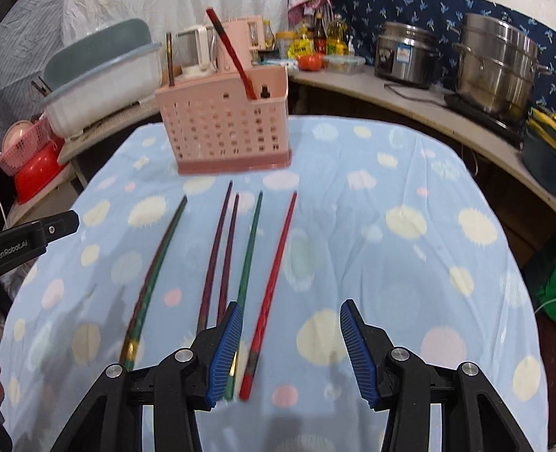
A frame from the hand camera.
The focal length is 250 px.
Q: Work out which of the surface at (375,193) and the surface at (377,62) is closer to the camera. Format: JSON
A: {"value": "surface at (375,193)"}
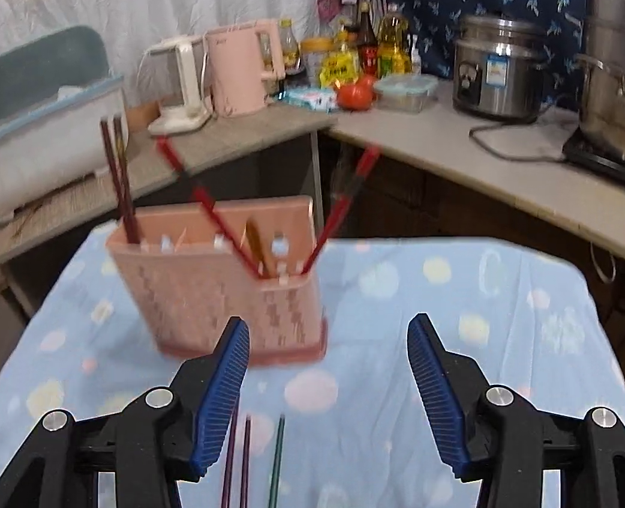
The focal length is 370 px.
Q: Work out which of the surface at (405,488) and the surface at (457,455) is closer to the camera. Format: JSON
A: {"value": "surface at (457,455)"}
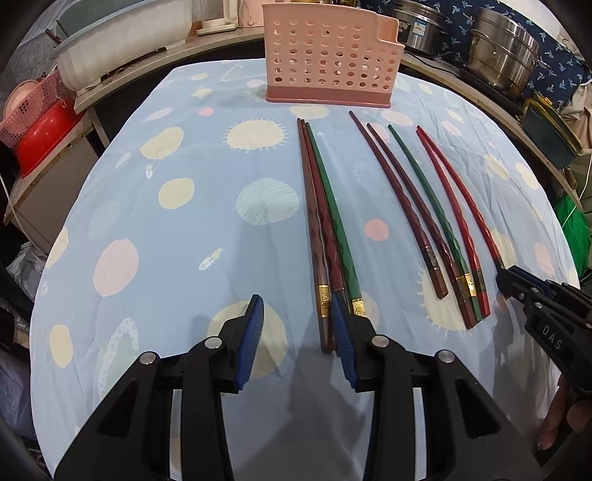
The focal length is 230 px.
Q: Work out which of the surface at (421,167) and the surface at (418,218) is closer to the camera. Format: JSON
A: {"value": "surface at (418,218)"}
